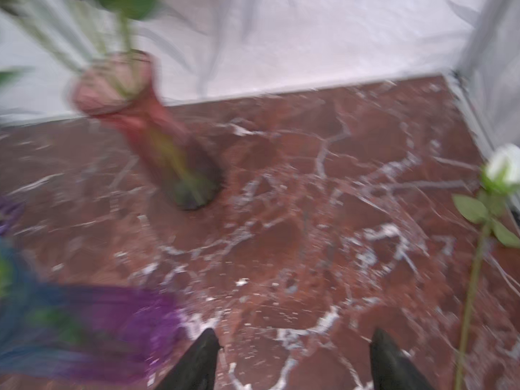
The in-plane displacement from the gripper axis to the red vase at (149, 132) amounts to 18.1 centimetres to the left and 2.4 centimetres up.
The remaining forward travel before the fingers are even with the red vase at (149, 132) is 24.3 centimetres.
